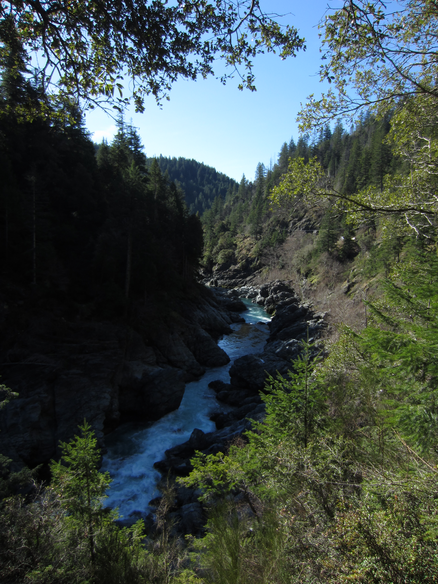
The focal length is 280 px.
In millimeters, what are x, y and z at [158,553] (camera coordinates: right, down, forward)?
(-1460, 6289, 6633)

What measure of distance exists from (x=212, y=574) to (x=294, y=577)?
224cm

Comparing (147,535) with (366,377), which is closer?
(366,377)

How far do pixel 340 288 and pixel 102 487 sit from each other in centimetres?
3762

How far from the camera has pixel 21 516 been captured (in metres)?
4.87

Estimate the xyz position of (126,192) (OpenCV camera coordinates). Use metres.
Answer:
(-6.95, -7.43, 20.67)

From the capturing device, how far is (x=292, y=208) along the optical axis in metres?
6.77

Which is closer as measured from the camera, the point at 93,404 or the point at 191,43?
the point at 191,43

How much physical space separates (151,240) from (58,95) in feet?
64.3

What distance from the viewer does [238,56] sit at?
441 centimetres

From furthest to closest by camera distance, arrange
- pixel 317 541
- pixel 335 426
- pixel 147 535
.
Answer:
1. pixel 147 535
2. pixel 335 426
3. pixel 317 541

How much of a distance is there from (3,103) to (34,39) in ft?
3.25

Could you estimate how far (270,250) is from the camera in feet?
201

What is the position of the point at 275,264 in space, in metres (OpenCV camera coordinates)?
(12.12, -5.84, 59.22)

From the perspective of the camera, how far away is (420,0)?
5242 millimetres

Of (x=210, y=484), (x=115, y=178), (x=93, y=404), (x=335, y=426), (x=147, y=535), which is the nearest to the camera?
(x=335, y=426)

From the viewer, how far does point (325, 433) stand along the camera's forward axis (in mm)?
6023

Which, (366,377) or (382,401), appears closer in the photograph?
(382,401)

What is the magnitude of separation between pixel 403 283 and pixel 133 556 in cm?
1152

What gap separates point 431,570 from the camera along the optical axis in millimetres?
2713

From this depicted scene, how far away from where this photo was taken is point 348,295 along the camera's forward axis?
115 ft

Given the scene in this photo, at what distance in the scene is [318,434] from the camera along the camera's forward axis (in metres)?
6.15

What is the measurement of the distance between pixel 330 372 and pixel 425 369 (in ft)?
16.0
